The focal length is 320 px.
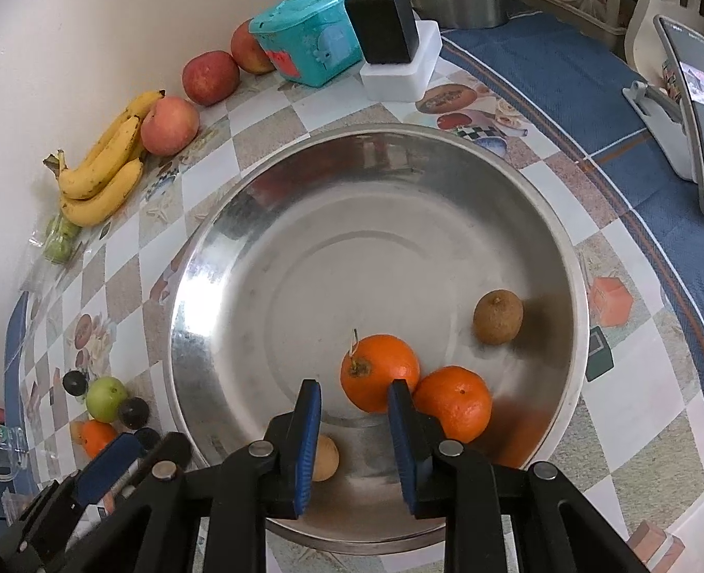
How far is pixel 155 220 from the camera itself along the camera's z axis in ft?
0.896

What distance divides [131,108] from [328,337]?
388mm

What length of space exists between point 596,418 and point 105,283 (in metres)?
0.435

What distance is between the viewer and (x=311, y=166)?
0.653 ft

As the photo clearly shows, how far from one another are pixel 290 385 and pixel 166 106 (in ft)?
1.049

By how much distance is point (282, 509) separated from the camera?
0.061 m

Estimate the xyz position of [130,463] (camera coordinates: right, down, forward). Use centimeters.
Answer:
(-13.5, 10.4, 13.5)

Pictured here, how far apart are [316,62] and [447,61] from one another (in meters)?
0.123

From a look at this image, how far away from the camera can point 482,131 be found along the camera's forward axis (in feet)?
0.642

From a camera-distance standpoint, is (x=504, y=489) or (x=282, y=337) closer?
(x=504, y=489)

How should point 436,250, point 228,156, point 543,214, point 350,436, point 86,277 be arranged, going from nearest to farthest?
point 543,214 → point 350,436 → point 436,250 → point 228,156 → point 86,277

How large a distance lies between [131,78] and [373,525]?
0.553 meters

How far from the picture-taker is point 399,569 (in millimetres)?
119

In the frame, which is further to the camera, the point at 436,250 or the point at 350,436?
the point at 436,250

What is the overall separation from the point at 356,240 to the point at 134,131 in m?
0.322

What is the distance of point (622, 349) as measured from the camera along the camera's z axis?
12.3cm

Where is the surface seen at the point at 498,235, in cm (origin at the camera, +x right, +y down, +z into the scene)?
(8.0, -2.9, 16.0)

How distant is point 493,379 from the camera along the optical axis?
14.3cm

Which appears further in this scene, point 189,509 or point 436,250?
point 436,250

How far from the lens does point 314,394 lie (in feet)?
0.359

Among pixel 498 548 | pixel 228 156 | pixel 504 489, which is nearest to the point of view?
pixel 498 548

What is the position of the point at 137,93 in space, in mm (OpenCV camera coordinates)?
(-309, -289, 320)

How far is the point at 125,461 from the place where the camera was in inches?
5.20
